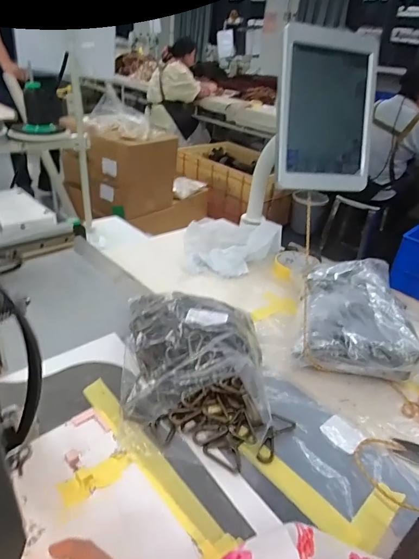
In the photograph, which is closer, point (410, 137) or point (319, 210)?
point (410, 137)

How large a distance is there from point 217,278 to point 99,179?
1.44 metres

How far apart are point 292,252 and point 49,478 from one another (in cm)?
59.5

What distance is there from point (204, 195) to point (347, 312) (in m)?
1.97

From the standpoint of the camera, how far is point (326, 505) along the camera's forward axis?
354 millimetres

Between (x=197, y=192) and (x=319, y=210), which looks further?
(x=319, y=210)

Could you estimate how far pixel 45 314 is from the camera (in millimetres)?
704

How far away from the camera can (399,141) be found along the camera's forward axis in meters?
2.11

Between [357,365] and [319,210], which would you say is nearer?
[357,365]

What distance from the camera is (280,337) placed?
1.879 feet

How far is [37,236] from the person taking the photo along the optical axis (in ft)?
2.03

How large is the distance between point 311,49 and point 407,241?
5.791 feet

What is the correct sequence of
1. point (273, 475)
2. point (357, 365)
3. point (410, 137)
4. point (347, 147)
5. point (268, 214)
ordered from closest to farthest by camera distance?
point (273, 475)
point (357, 365)
point (347, 147)
point (410, 137)
point (268, 214)

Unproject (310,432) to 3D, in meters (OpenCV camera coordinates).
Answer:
(0.109, 0.164, 0.418)

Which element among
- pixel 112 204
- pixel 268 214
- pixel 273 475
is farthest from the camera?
pixel 268 214

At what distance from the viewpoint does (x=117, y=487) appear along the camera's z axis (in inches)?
13.78

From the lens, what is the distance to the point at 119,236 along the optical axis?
1077mm

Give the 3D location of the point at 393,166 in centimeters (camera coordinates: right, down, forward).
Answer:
(105.7, -64.9, 223.3)

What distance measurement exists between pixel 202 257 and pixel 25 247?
303 millimetres

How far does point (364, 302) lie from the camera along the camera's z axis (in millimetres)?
530

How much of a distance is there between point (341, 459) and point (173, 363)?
0.20m

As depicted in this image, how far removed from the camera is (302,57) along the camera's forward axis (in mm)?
508

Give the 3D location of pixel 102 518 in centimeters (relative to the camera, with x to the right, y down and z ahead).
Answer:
(-9.0, 20.1, 32.8)
